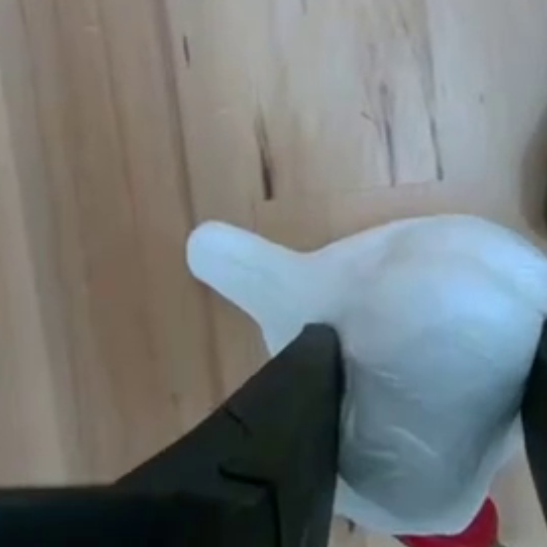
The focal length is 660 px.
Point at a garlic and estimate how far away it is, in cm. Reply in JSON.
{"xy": [430, 289], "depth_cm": 9.8}
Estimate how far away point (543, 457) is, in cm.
8.9
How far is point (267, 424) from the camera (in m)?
0.070
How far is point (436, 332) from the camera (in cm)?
9.5
